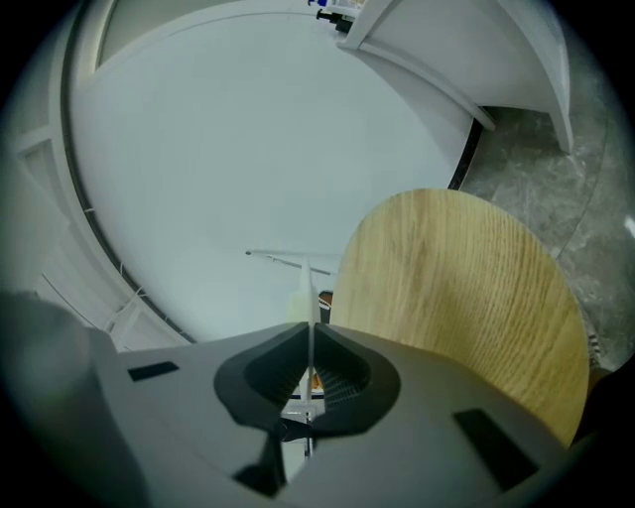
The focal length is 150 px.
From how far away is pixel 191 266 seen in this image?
88.7 cm

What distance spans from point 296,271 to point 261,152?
27.05 inches

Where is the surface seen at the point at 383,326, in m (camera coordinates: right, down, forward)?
(0.103, 0.117, 0.206)

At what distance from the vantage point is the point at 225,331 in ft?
5.472

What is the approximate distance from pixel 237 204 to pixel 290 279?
0.575 meters

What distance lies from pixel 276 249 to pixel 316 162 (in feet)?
1.643

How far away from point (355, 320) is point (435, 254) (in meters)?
0.234

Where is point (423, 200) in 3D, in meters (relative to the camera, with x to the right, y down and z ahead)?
(0.132, -0.063, 0.158)

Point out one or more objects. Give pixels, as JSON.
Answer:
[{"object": "table", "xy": [466, 299]}]

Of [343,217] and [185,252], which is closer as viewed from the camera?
[343,217]

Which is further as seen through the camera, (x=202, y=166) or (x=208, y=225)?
(x=208, y=225)

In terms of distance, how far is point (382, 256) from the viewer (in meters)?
0.243

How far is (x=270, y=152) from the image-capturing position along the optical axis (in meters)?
0.515

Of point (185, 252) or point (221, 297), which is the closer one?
point (185, 252)

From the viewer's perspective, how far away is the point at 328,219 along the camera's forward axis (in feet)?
2.380

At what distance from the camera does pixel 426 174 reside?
1.897 ft

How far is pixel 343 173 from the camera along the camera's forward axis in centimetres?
58.5

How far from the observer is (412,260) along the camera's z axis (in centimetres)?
17.2
